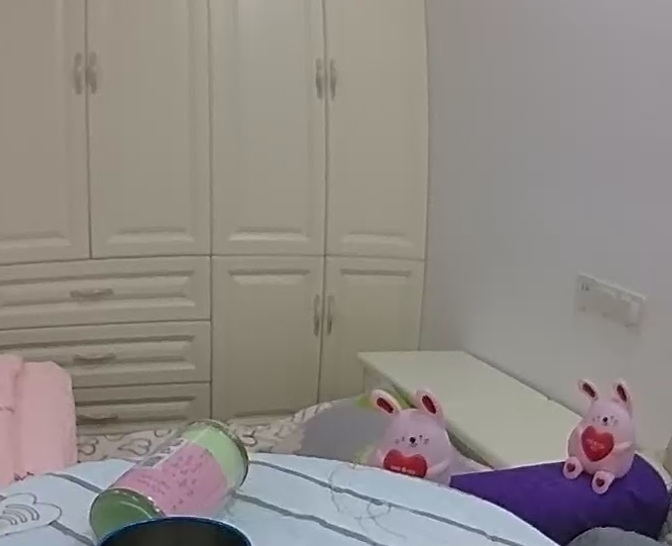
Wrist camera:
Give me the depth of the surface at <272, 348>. 217.8 cm.
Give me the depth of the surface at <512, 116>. 181.7 cm.
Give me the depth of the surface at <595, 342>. 147.8 cm.
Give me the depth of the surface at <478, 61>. 196.2 cm.
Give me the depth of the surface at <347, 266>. 224.4 cm.
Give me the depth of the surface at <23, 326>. 185.6 cm.
